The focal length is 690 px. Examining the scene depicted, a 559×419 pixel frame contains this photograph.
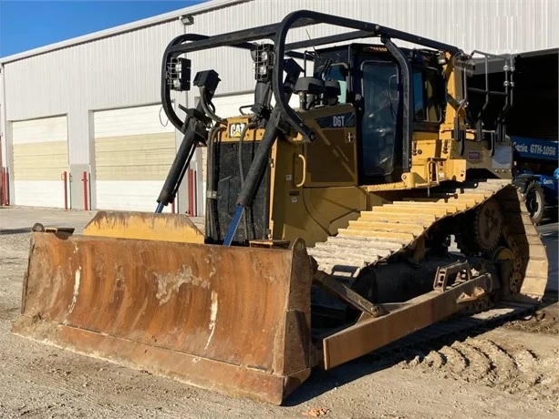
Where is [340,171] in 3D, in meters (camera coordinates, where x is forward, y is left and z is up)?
(6.30, -0.56, 0.35)

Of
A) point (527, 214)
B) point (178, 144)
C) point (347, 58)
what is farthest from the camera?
point (178, 144)

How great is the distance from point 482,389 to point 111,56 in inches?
789

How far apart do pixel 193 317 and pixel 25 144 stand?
2432cm

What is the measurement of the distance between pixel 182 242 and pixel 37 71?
23.2 meters

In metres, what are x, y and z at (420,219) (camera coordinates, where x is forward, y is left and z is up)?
(6.10, -1.25, -0.08)

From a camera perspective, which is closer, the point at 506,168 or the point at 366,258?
the point at 366,258

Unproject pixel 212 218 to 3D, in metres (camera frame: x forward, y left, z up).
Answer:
(6.42, 0.62, -0.08)

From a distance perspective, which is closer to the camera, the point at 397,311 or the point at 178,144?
the point at 397,311

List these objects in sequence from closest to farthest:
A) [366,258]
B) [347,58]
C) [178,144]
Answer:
[366,258] < [347,58] < [178,144]

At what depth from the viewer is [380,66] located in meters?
6.55

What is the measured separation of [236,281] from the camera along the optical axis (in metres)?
5.09

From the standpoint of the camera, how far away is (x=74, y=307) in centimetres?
621

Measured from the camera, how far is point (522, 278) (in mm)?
7920

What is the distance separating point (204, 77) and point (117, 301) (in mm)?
2296

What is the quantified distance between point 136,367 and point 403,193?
125 inches

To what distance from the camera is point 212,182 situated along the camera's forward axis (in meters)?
6.37

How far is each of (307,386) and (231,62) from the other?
1501 cm

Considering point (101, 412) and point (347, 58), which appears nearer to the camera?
point (101, 412)

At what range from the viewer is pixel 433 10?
14.6 meters

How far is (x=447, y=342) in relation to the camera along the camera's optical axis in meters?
6.28

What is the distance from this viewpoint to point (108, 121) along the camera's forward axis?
23324 millimetres

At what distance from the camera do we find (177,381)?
16.8 feet
